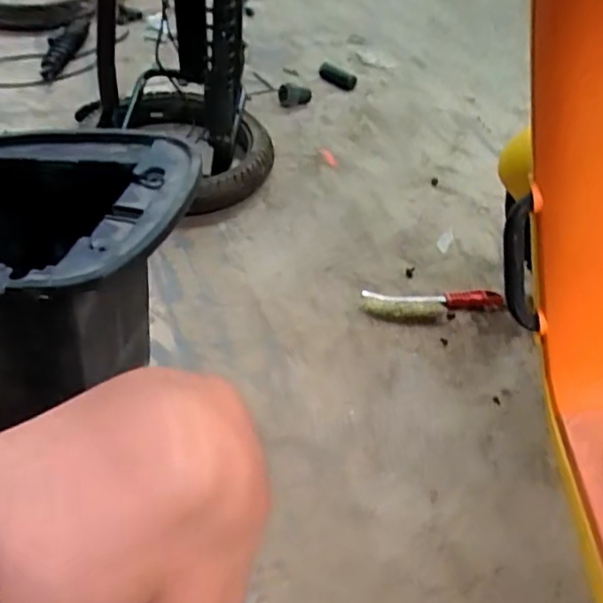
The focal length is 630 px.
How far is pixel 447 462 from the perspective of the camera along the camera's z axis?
79.1 centimetres

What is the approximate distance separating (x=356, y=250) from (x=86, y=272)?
63.4 centimetres

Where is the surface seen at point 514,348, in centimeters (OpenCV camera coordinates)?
(32.1, 7.1, 94.6)

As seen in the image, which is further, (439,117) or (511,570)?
(439,117)

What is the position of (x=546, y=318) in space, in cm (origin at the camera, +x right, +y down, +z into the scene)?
(23.6, 1.7, 60.5)

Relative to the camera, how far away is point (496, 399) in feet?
2.893

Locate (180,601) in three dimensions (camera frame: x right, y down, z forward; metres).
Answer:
(-0.068, 0.169, 0.354)

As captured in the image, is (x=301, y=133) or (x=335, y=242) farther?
(x=301, y=133)

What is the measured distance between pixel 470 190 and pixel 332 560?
0.737 m

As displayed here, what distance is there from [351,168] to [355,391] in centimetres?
48.9

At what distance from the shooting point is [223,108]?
1.068 metres

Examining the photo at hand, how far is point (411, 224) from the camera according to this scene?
3.647 ft

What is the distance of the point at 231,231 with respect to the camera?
3.300 ft

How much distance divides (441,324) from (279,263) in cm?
26.5

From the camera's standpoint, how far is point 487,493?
30.06 inches

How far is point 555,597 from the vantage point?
2.231ft

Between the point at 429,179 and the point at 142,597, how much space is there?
994 millimetres

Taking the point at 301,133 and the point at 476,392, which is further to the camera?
the point at 301,133

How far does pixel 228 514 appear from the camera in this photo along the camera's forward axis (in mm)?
339

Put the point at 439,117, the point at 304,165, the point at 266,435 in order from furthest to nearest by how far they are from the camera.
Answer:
the point at 439,117 > the point at 304,165 > the point at 266,435

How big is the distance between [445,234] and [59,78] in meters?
0.770

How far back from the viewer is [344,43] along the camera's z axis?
5.036ft

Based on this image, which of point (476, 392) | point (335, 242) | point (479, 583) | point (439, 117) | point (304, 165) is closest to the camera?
point (479, 583)
